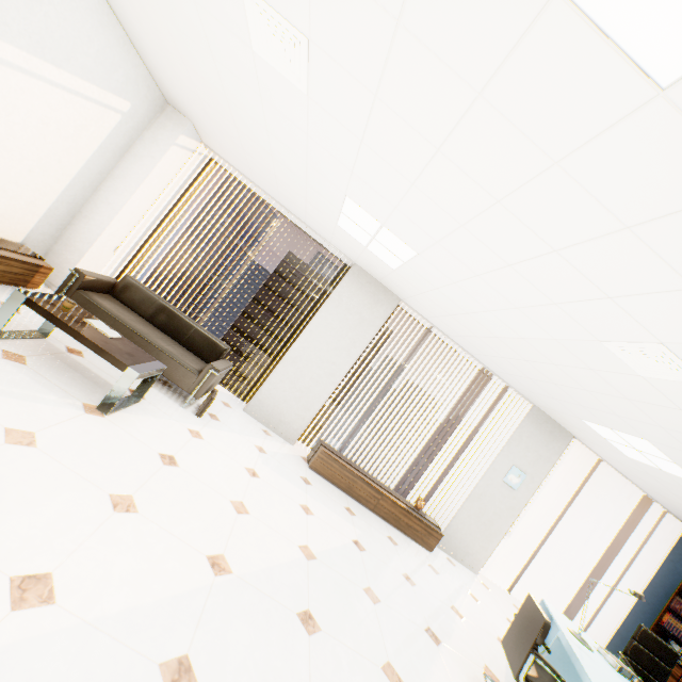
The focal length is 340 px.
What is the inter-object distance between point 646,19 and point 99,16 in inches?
179

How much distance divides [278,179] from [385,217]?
189 cm

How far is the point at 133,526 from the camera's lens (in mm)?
2109

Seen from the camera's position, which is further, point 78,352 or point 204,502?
point 78,352

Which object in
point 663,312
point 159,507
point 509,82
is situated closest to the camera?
point 509,82

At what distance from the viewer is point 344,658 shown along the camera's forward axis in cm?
230

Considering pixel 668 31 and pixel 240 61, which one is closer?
pixel 668 31

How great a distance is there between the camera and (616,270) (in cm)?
203

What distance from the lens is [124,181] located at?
472 cm

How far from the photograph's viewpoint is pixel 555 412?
5.59m

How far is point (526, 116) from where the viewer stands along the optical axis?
1.57 m

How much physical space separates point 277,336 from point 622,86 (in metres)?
61.5

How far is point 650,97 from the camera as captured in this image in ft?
3.99

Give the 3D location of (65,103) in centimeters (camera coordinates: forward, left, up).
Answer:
(358, 289, 249)

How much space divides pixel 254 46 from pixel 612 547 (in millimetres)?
89218

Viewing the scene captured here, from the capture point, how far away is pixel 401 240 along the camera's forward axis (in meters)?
3.65

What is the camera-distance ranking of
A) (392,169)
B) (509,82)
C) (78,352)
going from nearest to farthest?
(509,82) → (392,169) → (78,352)

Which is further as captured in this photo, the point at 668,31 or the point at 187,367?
the point at 187,367

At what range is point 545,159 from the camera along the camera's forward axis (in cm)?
170

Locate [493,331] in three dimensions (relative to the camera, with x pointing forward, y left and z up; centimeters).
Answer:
(423, -190, 11)

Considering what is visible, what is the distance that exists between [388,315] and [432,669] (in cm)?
425

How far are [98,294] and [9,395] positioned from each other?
2.14 m

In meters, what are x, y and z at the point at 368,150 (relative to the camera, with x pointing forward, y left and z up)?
(2.62, -0.21, 1.46)
